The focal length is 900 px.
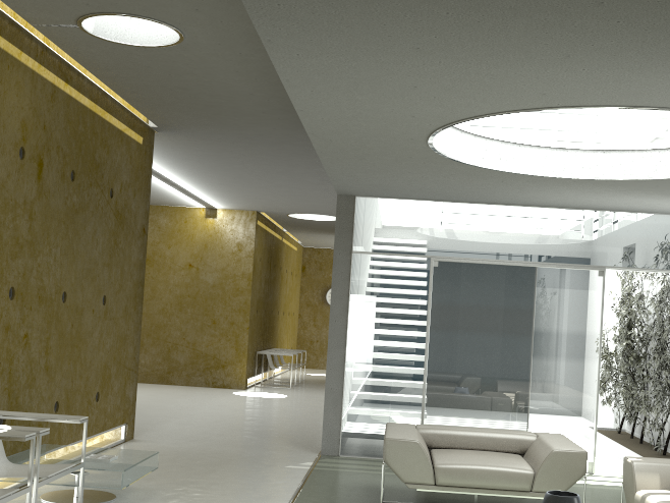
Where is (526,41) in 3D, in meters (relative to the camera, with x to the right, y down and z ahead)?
(0.86, -0.93, 4.04)

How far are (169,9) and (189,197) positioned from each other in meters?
9.67

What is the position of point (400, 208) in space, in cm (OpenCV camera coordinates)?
(68, -45, 938)

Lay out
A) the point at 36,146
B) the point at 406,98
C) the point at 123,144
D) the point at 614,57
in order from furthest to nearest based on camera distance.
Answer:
the point at 123,144
the point at 36,146
the point at 406,98
the point at 614,57

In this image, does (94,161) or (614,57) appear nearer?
(614,57)

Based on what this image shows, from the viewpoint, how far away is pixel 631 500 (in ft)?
19.4

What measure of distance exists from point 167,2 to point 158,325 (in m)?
11.6

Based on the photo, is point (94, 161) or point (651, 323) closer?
point (94, 161)

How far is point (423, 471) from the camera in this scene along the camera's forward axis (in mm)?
6451

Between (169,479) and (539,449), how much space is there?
9.96 feet

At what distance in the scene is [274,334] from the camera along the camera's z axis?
2000 cm

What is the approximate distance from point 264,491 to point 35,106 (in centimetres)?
341

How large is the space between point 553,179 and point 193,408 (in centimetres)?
713

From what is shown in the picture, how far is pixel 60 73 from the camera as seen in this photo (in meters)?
7.21

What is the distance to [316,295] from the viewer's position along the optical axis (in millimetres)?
24512

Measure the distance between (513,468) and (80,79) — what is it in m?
4.68

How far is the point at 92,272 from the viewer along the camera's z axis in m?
8.12

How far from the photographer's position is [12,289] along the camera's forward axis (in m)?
6.54

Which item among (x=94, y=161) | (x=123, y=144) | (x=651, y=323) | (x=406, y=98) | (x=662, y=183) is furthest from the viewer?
(x=651, y=323)

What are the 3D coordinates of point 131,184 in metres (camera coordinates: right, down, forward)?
(-2.03, -0.66, 9.16)

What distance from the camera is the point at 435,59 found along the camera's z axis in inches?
174

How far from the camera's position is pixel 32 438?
509 centimetres
